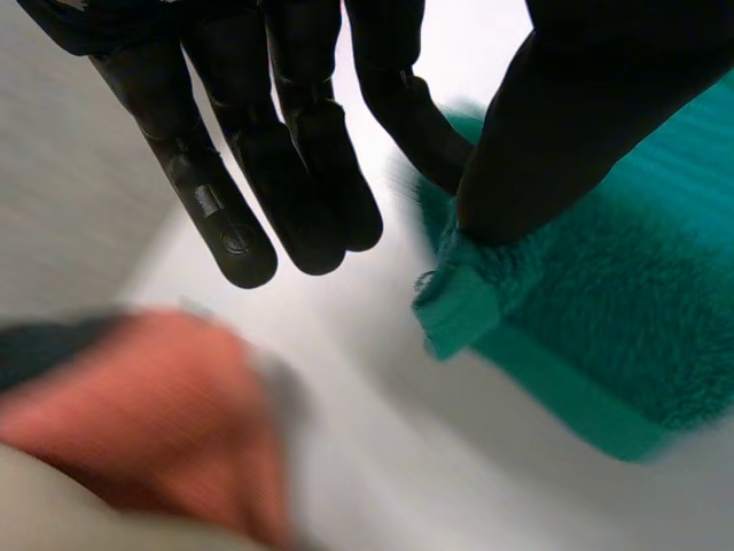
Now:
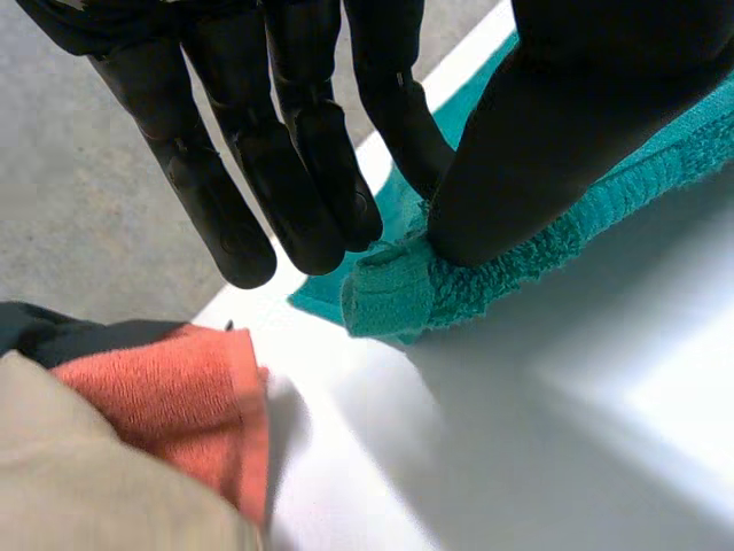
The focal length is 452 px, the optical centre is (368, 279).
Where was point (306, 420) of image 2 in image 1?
[310, 397]
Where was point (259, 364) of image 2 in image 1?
[236, 337]
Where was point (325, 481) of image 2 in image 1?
[350, 475]
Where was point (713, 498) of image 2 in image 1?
out of view
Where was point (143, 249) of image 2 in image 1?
[64, 214]
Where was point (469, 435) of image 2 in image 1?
[514, 416]
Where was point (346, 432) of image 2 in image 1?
[362, 416]
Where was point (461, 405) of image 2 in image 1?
[497, 380]
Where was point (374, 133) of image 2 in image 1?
hidden
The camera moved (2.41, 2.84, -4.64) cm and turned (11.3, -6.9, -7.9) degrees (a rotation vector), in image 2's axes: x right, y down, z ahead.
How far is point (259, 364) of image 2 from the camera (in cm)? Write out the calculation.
Same point in image 1: (236, 337)
Lens distortion: small
Without the rotation = (236, 337) rotated by (-11.3, 6.9, 7.9) degrees = (276, 412)
Disparity in y = 412 - 364 = 48 px
Pixels from centre = 412 - 279 = 133 px
Depth = (focal length * move down - pixels from centre * move ahead) / disparity = (452 * 2.84 - 133 * (-4.64)) / 48 = (1283.68 - (-617.12)) / 48 = 1900.8 / 48 = 39.6 cm
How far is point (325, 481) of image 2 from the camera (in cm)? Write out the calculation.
Same point in image 1: (350, 475)
Lens distortion: small
Without the rotation = (350, 475) rotated by (-11.3, 6.9, 7.9) degrees = (369, 591)
Disparity in y = 591 - 481 = 110 px
Pixels from centre = 591 - 279 = 312 px
Depth = (focal length * move down - pixels from centre * move ahead) / disparity = (452 * 2.84 - 312 * (-4.64)) / 110 = (1283.68 - (-1447.68)) / 110 = 2731.36 / 110 = 24.8 cm
